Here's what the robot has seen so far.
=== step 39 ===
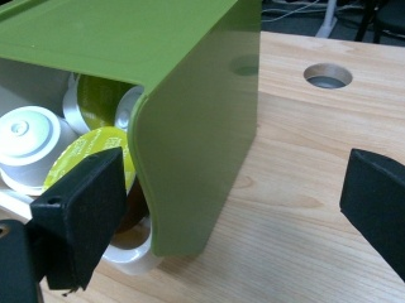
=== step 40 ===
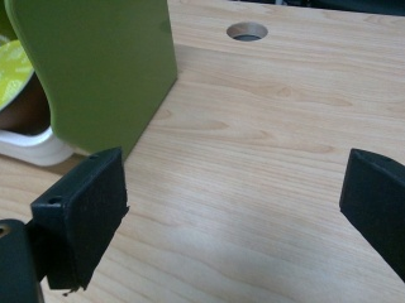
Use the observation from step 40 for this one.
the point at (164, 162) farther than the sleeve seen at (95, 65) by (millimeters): 53
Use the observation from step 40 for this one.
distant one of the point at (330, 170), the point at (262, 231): point at (330, 170)
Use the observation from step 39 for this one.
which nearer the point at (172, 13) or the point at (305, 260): point at (172, 13)
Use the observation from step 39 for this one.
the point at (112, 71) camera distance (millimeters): 95
